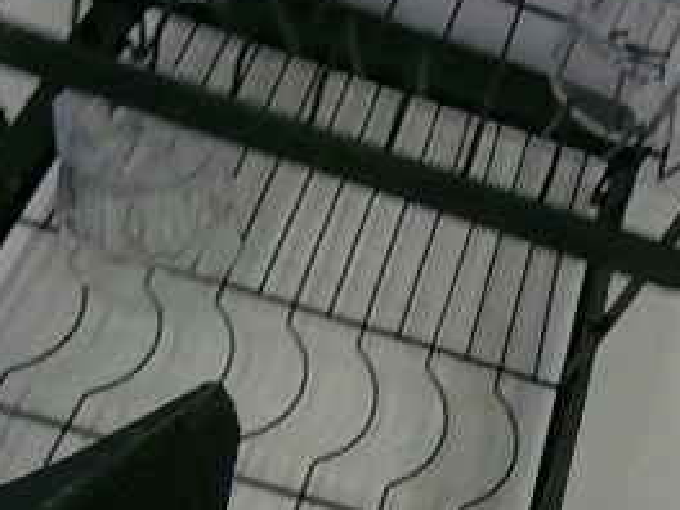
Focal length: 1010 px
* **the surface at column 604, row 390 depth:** 51.7 centimeters.
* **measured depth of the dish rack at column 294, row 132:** 28.3 centimeters.
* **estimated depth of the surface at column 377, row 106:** 58.1 centimeters.
